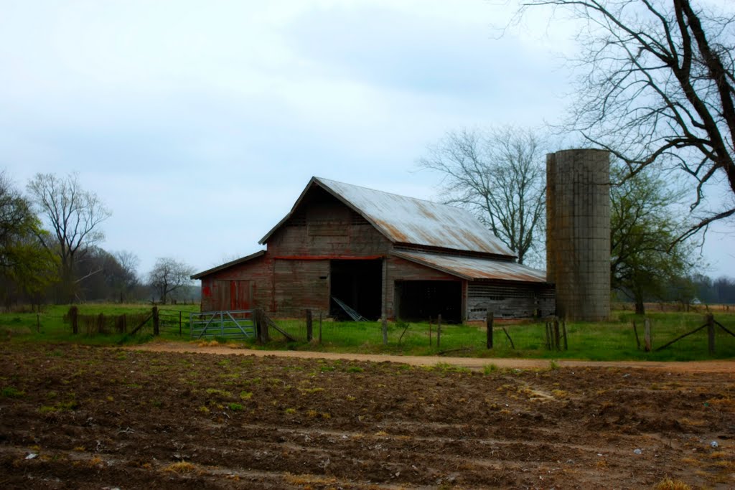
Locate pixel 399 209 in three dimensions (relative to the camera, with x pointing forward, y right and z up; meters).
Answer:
(41.88, 1.77, 1.99)

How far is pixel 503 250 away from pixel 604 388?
109ft

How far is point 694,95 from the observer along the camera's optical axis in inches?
830

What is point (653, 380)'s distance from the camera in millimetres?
15844

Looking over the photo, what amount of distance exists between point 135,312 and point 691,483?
41936 millimetres

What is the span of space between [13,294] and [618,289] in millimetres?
46341

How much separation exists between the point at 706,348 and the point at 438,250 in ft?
63.2

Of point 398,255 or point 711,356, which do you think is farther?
point 398,255

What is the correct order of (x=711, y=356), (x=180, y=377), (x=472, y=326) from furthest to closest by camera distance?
1. (x=472, y=326)
2. (x=711, y=356)
3. (x=180, y=377)

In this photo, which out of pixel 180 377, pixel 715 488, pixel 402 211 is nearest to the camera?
pixel 715 488

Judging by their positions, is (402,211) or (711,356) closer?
(711,356)

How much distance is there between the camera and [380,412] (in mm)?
12219

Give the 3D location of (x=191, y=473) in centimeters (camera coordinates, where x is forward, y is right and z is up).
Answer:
(866, -202, -263)

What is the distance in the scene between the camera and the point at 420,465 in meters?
9.06

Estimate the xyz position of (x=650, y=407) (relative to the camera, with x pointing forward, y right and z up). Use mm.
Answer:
(12648, 4751, -2722)

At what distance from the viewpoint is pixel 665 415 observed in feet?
39.5

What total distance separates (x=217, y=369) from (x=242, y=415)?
230 inches

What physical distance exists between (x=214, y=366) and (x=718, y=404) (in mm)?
11066

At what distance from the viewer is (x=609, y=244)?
38.0 m

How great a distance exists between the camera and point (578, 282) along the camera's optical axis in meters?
37.5

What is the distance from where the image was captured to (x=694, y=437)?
1072 centimetres

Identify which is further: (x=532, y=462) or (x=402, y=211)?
(x=402, y=211)

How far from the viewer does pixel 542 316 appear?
1597 inches
